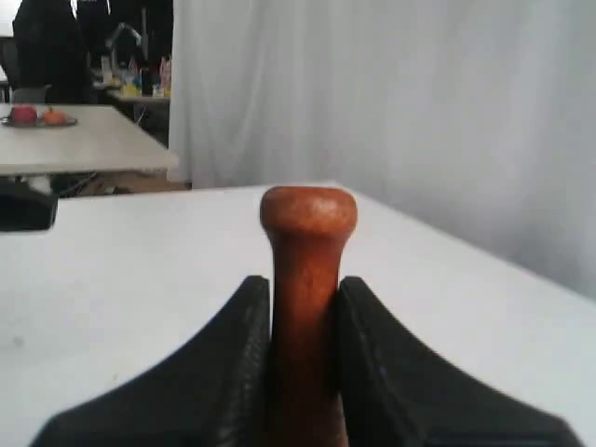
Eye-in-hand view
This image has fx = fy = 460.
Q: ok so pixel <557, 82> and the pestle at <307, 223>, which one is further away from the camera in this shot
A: Pixel <557, 82>.
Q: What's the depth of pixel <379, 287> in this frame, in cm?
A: 60.3 cm.
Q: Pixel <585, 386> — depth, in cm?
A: 43.1 cm.
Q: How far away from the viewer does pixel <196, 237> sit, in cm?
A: 73.0 cm.
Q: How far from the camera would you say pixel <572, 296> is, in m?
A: 0.619 m.
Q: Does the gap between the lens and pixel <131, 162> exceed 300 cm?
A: No.
